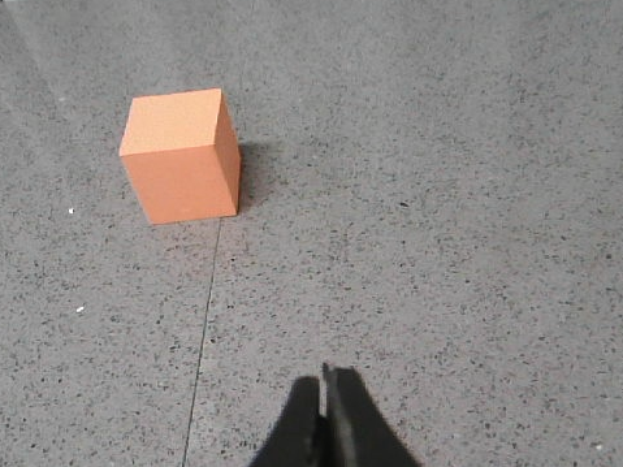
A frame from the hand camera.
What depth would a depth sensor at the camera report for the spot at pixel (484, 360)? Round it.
Approximately 0.34 m
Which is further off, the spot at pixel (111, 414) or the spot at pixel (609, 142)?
The spot at pixel (609, 142)
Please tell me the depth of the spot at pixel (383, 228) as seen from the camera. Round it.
Approximately 0.41 m
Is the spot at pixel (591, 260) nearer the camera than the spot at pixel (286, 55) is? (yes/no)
Yes
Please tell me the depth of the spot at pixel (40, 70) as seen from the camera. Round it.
Approximately 0.59 m
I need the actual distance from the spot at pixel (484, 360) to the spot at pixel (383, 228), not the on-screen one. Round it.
Approximately 0.11 m
